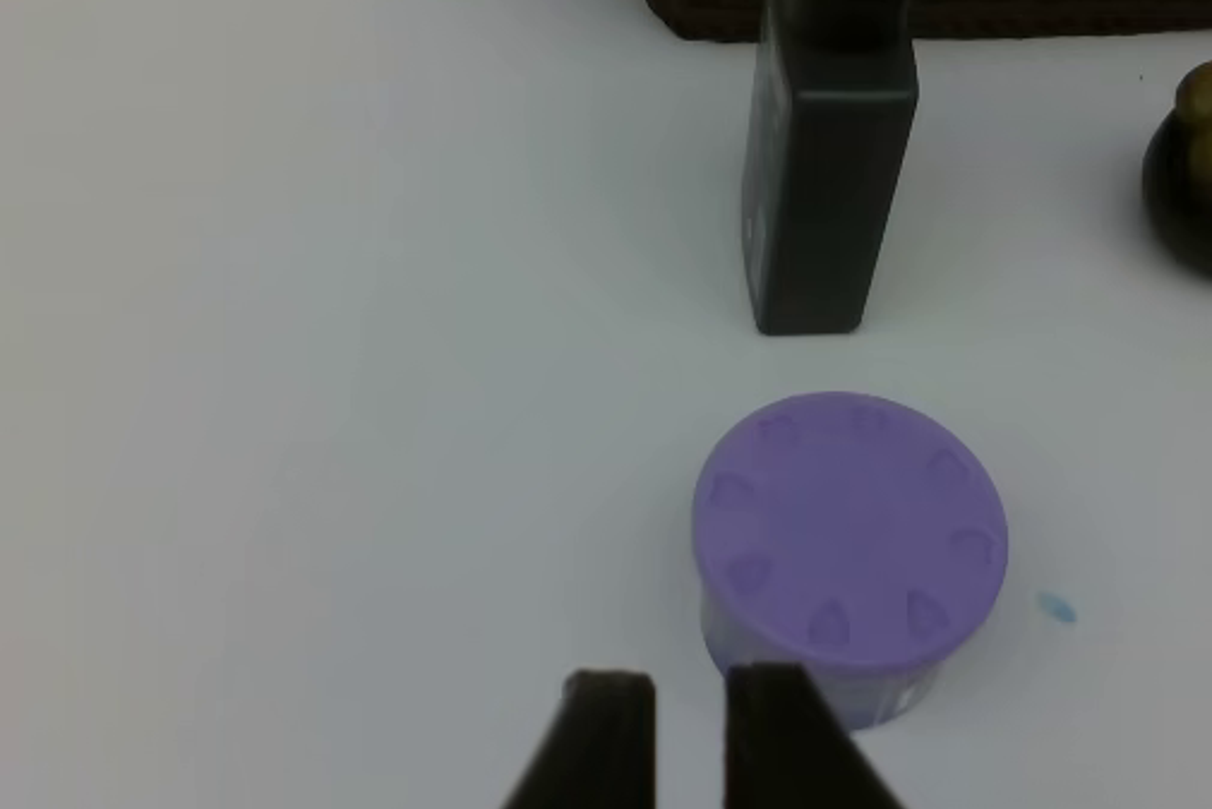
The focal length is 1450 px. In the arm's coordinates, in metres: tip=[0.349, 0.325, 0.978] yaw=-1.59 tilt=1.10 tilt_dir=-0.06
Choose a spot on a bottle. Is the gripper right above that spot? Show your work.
Bottle: at (836, 159)
Going straight down, the gripper lands: below the image
Gap right in the image: about 0.058 m
Gap up in the image: about 0.230 m
Image right, in the arm's axes = (cos(yaw), sin(yaw)) = (cos(-1.59), sin(-1.59)) = (-0.019, -1.000)
Image up, in the arm's axes = (-sin(yaw), cos(yaw)) = (1.000, -0.019)
Move = gap right * image right + gap up * image up = 0.058 * (-0.019, -1.000) + 0.230 * (1.000, -0.019) = (0.229, -0.062) m
New position = tip + move = (0.349, 0.325) + (0.229, -0.062) = (0.578, 0.263) m
Length of the move = sqrt(0.229^2 + (-0.062)^2) = 0.237 m
Lined up (within 0.02 m)? 0.237 >= 0.02, so no
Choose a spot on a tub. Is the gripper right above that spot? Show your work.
Tub: at (850, 546)
Going straight down, the gripper lands: below the image
Gap right in the image: about 0.058 m
Gap up in the image: about 0.132 m
Image right, in the arm's axes = (cos(yaw), sin(yaw)) = (cos(-1.59), sin(-1.59)) = (-0.019, -1.000)
Image up, in the arm's axes = (-sin(yaw), cos(yaw)) = (1.000, -0.019)
Move = gap right * image right + gap up * image up = 0.058 * (-0.019, -1.000) + 0.132 * (1.000, -0.019) = (0.131, -0.061) m
New position = tip + move = (0.349, 0.325) + (0.131, -0.061) = (0.480, 0.264) m
Length of the move = sqrt(0.131^2 + (-0.061)^2) = 0.145 m
Lined up (within 0.02 m)? 0.145 >= 0.02, so no
